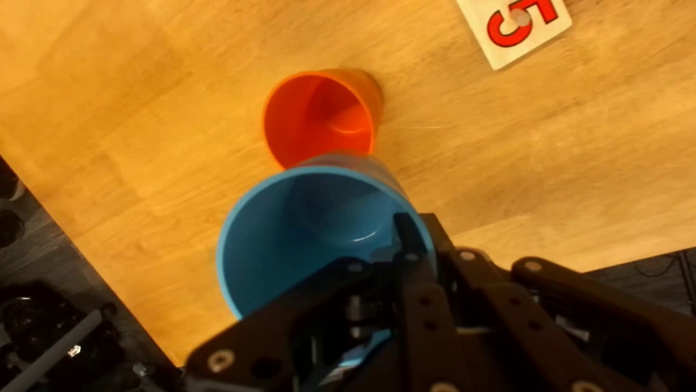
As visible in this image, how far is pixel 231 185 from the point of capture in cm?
40.1

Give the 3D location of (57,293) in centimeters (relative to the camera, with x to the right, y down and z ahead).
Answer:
(-137.2, 44.9, 188.1)

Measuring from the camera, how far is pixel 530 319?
0.298 feet

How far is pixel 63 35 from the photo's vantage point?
37.8 centimetres

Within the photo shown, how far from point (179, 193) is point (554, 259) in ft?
1.214

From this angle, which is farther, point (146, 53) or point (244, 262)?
point (146, 53)

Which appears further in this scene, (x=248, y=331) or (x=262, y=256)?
(x=262, y=256)

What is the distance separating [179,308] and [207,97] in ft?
0.957

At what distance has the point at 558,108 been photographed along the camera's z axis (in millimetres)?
290

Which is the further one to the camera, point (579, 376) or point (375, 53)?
point (375, 53)

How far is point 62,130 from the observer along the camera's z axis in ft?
1.414

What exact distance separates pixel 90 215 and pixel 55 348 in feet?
5.511

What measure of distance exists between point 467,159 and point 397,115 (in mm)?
67

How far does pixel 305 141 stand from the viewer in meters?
0.311

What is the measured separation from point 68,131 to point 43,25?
106mm

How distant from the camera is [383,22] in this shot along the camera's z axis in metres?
0.296

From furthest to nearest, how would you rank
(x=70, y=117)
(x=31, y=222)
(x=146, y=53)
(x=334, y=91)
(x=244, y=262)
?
(x=31, y=222), (x=70, y=117), (x=146, y=53), (x=334, y=91), (x=244, y=262)

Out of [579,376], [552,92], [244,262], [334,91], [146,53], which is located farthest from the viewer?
[146,53]

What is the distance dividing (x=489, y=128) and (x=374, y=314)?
0.230 m

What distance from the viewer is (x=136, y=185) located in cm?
43.7

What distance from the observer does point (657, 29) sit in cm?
25.4

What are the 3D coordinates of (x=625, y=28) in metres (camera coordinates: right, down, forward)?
(0.179, -0.110, 0.259)

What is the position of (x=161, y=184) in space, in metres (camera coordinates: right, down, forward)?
(-0.200, -0.015, 0.426)
